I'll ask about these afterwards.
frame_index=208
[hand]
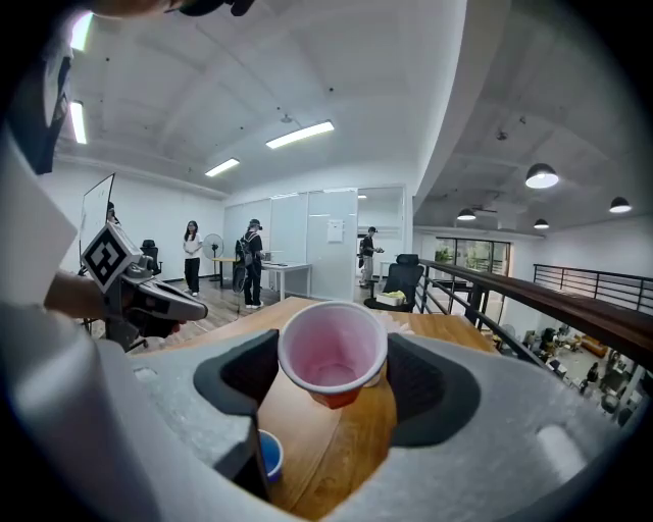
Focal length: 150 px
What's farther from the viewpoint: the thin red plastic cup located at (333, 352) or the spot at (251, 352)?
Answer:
thin red plastic cup located at (333, 352)
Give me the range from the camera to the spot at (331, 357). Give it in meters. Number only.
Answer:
0.11
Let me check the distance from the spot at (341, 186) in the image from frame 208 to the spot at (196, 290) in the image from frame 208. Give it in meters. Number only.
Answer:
4.05
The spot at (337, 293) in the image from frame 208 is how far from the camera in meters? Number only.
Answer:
3.17
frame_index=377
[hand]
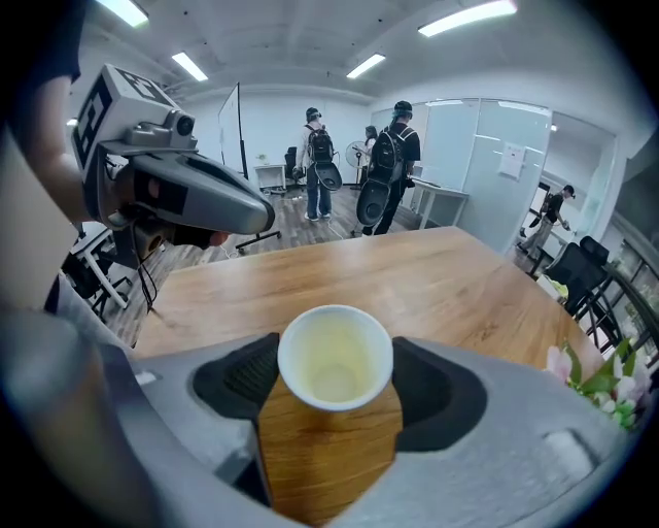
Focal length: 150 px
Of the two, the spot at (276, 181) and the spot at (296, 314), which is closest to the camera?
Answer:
spot at (296, 314)
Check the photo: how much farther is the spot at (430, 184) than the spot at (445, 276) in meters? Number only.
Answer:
1.67
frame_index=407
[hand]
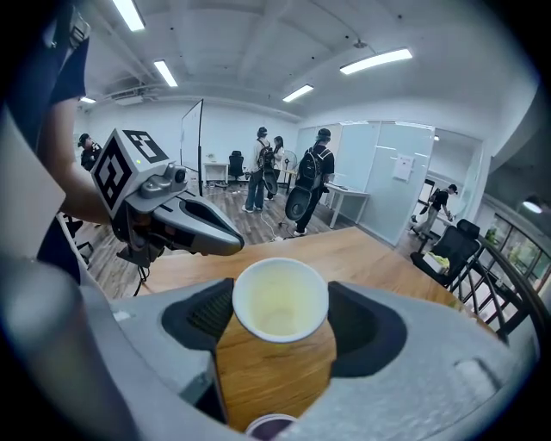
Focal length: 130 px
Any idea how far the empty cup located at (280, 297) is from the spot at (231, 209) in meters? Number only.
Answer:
2.68
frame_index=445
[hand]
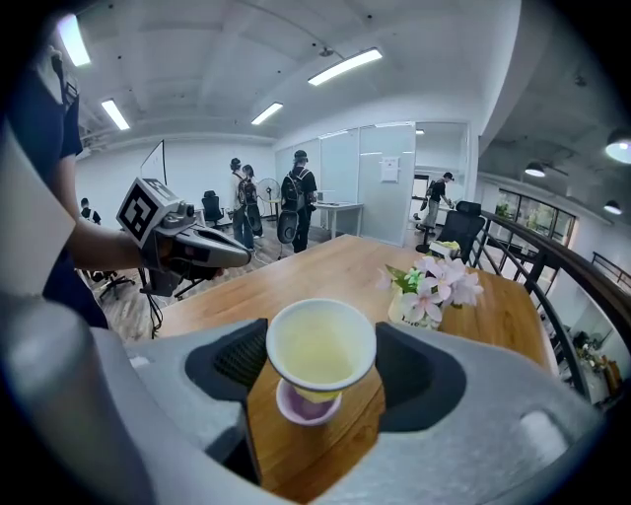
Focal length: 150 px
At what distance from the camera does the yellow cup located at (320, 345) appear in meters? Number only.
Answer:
0.09
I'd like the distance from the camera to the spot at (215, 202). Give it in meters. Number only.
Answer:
3.53
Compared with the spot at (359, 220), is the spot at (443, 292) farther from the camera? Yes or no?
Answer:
No
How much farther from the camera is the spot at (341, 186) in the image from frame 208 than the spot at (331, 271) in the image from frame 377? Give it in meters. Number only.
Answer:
2.79
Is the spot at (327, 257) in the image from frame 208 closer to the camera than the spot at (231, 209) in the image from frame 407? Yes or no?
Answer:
No
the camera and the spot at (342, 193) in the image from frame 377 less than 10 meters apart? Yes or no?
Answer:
Yes
